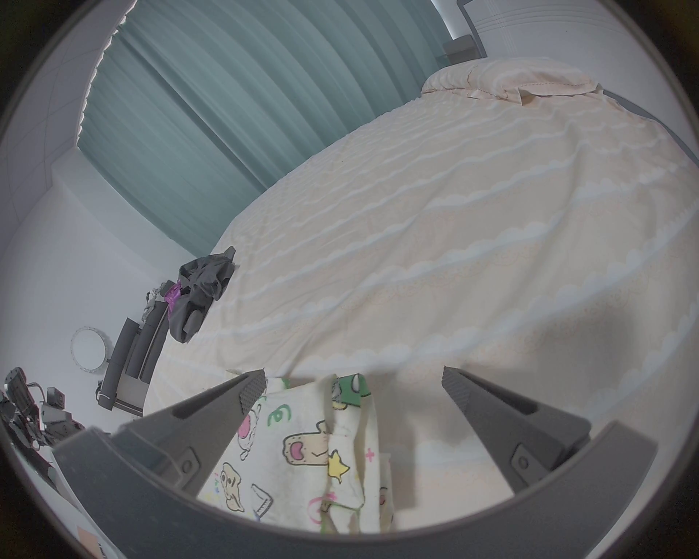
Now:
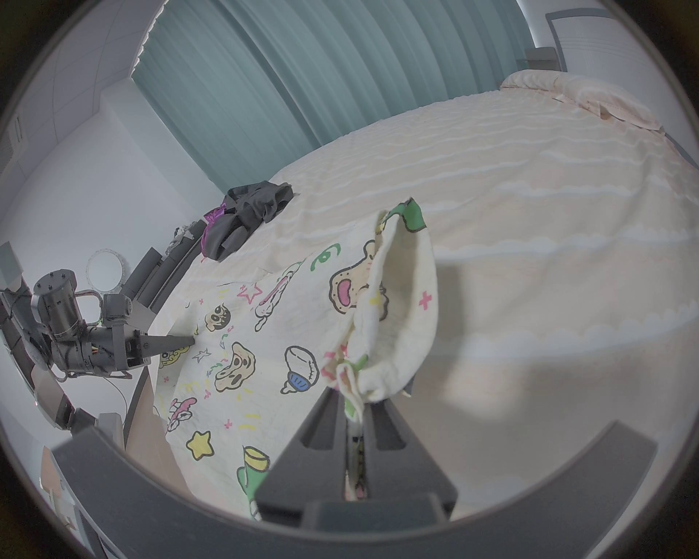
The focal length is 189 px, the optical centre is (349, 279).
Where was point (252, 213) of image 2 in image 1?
[202, 294]
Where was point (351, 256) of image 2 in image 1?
moved
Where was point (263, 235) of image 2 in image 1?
[213, 318]
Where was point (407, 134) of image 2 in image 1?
[324, 184]
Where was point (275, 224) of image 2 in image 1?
[221, 306]
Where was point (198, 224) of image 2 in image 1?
[166, 285]
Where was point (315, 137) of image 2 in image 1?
[258, 181]
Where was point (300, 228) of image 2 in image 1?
[235, 319]
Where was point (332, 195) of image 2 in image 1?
[258, 277]
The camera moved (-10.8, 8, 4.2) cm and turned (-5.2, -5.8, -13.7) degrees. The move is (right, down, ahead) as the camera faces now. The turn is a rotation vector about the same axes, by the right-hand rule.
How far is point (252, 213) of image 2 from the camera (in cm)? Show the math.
Match in image 1: (202, 294)
Lens distortion: too large to triangulate
Depth ≈ 45.8 cm
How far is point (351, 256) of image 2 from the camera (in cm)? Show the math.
Match in image 1: it moved, so can't triangulate
Depth ≈ 9.4 cm
